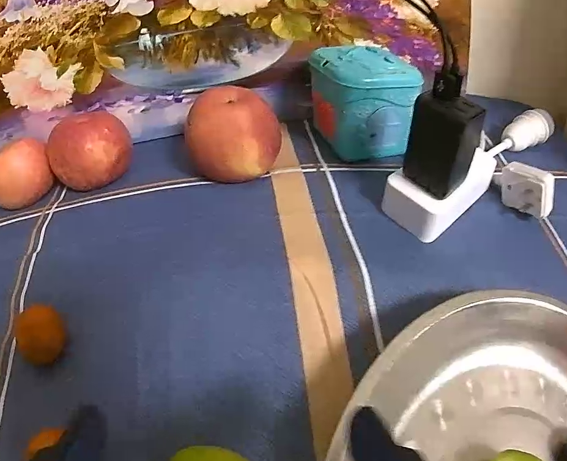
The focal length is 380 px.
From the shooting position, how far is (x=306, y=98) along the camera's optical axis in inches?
14.15

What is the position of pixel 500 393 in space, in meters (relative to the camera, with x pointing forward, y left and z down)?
(0.178, -0.132, 0.085)

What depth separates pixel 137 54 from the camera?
0.306 meters

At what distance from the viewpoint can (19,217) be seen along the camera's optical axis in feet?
0.938

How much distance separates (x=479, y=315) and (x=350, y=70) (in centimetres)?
19.5

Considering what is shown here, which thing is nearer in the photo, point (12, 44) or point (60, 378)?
point (60, 378)

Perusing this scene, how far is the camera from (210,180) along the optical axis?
0.987ft

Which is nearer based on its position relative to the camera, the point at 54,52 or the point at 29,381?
the point at 29,381

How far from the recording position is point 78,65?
29.7 cm

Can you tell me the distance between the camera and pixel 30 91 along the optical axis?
0.297m

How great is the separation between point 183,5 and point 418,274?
0.960 feet

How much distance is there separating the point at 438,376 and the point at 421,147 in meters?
0.143

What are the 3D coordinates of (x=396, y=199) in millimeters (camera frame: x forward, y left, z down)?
(264, -82, -24)

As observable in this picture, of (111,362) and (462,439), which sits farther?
(111,362)

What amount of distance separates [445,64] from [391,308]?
154 mm

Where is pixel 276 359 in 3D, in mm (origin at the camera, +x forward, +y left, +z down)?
(193, 3, 68)

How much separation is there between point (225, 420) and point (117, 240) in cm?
15.7

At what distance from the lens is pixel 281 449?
16.0cm

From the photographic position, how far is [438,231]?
258 mm

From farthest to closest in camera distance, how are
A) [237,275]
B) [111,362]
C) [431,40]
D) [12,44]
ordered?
[431,40] > [12,44] > [237,275] > [111,362]

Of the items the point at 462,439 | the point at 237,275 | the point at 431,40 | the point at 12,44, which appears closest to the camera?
the point at 462,439

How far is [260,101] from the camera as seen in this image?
0.281 metres

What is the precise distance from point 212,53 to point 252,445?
31.9cm
